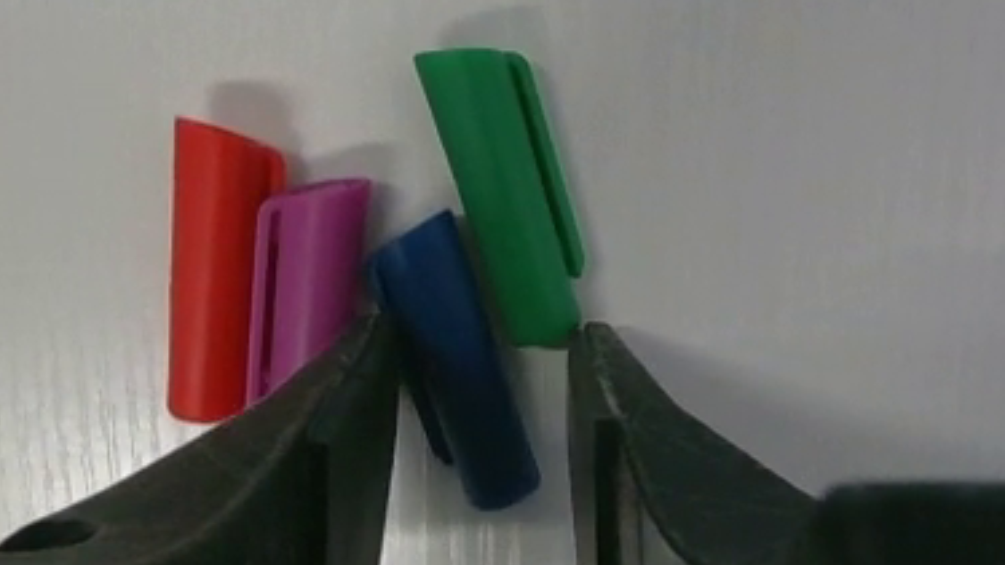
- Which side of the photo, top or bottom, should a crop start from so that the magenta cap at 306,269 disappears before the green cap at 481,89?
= bottom
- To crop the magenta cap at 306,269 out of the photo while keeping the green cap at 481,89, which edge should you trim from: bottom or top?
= bottom
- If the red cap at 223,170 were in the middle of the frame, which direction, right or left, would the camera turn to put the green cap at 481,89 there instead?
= right
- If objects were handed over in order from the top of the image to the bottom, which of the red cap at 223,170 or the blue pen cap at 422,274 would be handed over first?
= the red cap
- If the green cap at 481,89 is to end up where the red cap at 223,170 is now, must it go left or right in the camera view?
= left
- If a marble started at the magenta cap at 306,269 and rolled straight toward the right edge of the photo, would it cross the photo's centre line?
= yes
